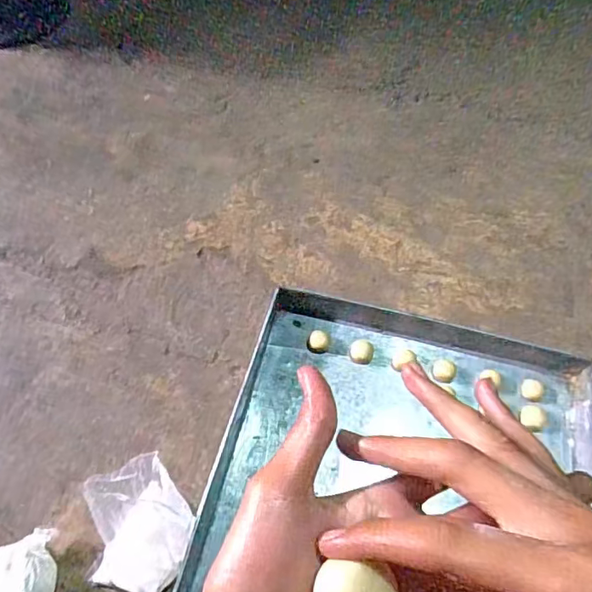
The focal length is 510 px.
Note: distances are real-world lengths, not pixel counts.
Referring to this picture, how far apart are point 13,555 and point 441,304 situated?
58.5 cm

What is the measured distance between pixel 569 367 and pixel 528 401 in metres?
0.06

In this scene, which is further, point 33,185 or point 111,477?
point 33,185

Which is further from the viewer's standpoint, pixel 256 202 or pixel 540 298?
pixel 256 202

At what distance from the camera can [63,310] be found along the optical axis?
0.70 meters

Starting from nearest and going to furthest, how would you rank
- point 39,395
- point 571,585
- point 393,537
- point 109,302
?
point 571,585, point 393,537, point 39,395, point 109,302

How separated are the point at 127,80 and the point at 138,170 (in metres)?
0.22

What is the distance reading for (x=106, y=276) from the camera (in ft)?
2.39

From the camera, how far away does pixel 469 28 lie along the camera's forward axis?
0.97m

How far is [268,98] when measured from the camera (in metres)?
0.94

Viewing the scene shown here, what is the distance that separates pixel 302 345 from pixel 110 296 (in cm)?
27.7

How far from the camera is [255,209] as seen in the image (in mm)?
792

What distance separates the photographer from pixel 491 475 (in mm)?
192

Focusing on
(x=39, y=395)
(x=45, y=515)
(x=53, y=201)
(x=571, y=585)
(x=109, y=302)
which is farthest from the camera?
(x=53, y=201)

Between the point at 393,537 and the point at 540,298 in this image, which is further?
the point at 540,298

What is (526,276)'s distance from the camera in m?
0.74

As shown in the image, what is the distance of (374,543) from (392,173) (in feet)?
2.37

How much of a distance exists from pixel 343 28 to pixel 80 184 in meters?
0.56

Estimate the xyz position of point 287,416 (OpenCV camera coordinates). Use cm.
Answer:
(-1.0, 15.1, 64.0)

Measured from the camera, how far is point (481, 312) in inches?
28.12

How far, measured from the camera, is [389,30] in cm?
95.4

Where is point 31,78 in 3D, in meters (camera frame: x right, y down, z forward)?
(-0.478, -0.392, 0.923)

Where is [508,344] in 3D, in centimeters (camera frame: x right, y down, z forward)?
(26.9, 6.1, 64.8)
